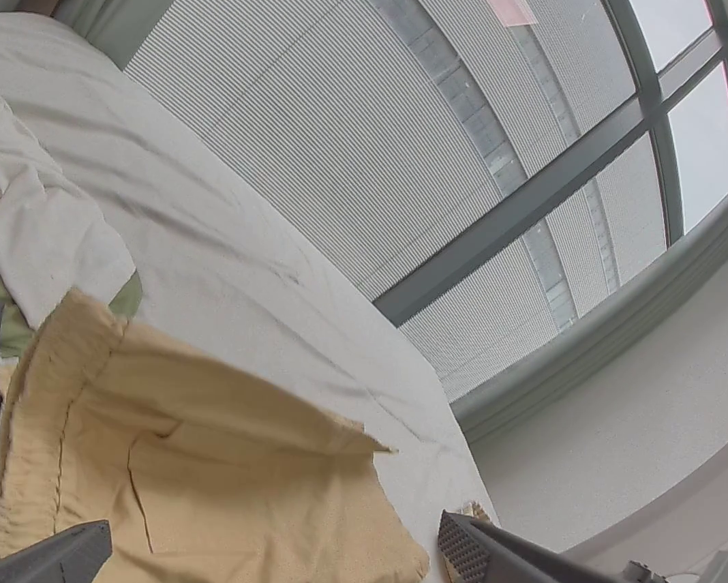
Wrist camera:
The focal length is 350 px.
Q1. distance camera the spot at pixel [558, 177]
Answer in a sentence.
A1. The depth is 1.42 meters.

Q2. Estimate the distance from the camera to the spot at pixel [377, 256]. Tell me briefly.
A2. 1.48 meters, roughly.

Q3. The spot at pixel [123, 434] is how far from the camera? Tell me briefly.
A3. Roughly 0.16 meters.

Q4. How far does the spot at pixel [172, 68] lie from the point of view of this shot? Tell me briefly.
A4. Roughly 0.91 meters.

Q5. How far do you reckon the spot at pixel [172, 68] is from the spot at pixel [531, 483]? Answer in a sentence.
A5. They're about 2.40 meters apart.

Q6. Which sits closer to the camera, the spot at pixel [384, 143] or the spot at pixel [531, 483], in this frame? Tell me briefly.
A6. The spot at pixel [384, 143].

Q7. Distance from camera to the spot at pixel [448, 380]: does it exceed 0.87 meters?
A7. yes

